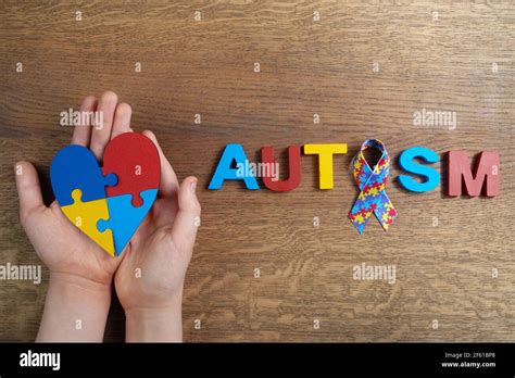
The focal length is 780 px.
From the blue letter at (233, 172) to the yellow puzzle piece at (90, 219) it is 0.142 metres.
The blue puzzle piece at (78, 175) and the colorful ribbon at (372, 188) sit about 0.278 metres from each other.
From the lens, the blue letter at (233, 172) is about 0.746 metres away.
The depth of the interlocking puzzle piece at (132, 165) is 0.702 metres.
The colorful ribbon at (372, 188) appears at a camera distance of 0.752 metres.
